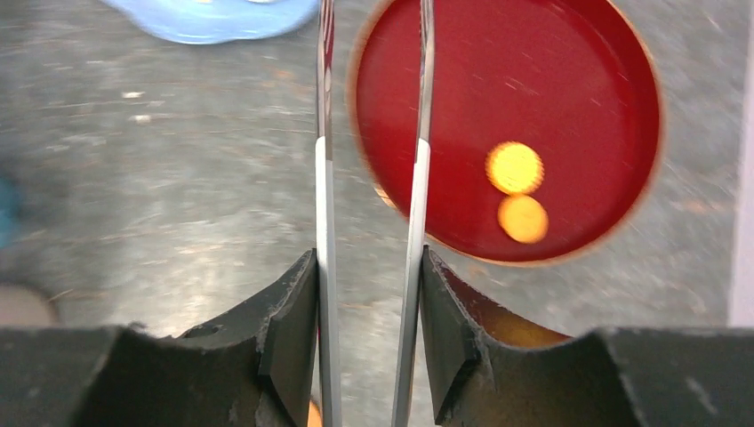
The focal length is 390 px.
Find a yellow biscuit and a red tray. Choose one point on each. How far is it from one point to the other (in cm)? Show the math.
Yellow biscuit: at (514, 162), depth ~ 35.5 cm
Red tray: at (545, 82), depth ~ 38.2 cm
Difference across the image ~ 9.4 cm
Depth difference = 38.2 - 35.5 = 2.7 cm
Distance = sqrt(difference across the image**2 + depth difference**2) = sqrt(9.4**2 + 2.7**2) = 9.8 cm
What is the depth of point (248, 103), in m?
0.35
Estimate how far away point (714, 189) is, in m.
0.39
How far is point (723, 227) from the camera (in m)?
0.38
